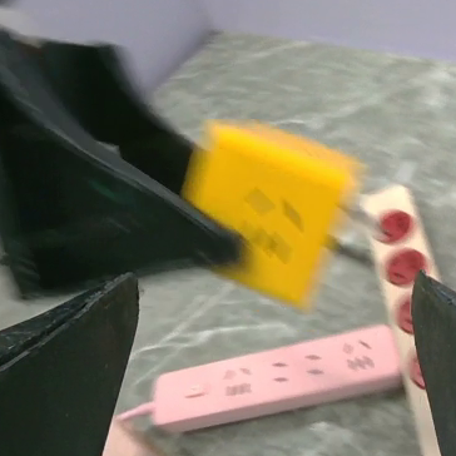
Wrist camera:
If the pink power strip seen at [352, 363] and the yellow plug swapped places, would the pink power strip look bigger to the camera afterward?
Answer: yes
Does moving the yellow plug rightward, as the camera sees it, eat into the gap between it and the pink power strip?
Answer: yes
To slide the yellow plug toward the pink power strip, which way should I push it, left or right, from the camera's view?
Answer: right
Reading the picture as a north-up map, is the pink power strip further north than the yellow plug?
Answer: no
